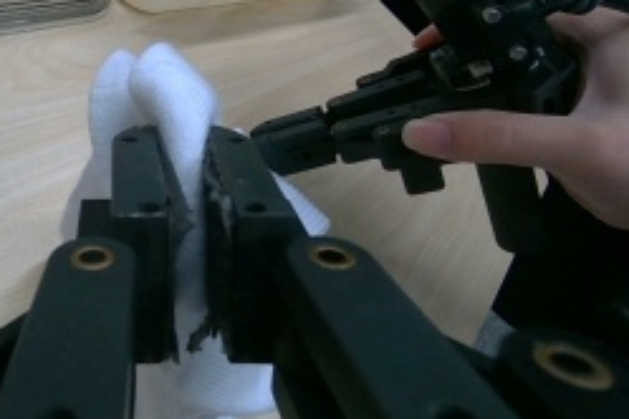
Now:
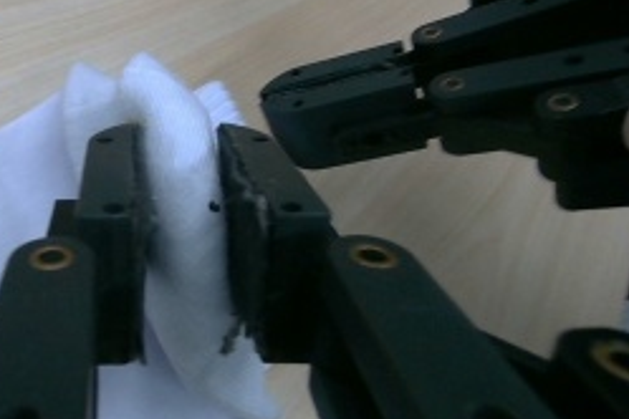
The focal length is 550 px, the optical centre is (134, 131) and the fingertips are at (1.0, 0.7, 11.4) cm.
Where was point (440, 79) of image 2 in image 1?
[337, 123]
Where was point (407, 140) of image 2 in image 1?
[324, 155]
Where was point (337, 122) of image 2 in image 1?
[288, 148]
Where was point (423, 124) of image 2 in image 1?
[330, 147]
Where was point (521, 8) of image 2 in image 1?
[376, 89]
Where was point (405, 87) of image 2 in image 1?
[321, 128]
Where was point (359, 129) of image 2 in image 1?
[299, 151]
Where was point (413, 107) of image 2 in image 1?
[325, 138]
